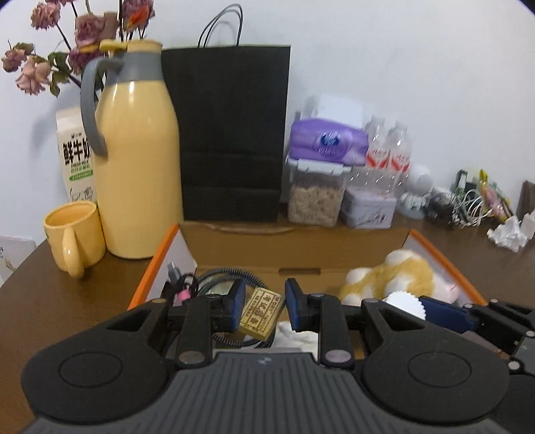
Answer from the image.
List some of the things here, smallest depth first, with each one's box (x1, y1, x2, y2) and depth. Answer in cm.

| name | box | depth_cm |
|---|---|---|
| plush toy | [339, 250, 459, 306] | 19.3 |
| crumpled white tissue | [272, 321, 319, 360] | 21.6 |
| yellow thermos jug | [81, 40, 183, 258] | 25.8 |
| yellow mug | [43, 201, 106, 278] | 25.9 |
| milk carton | [56, 106, 97, 203] | 32.9 |
| cardboard storage box | [129, 222, 486, 308] | 33.1 |
| black paper bag | [162, 46, 290, 221] | 38.7 |
| purple tissue pack | [289, 119, 368, 166] | 39.6 |
| clear plastic container | [287, 159, 351, 227] | 43.7 |
| plastic water bottle | [365, 116, 390, 169] | 49.8 |
| plastic water bottle | [386, 122, 412, 173] | 50.6 |
| clear plastic container | [348, 167, 405, 193] | 52.9 |

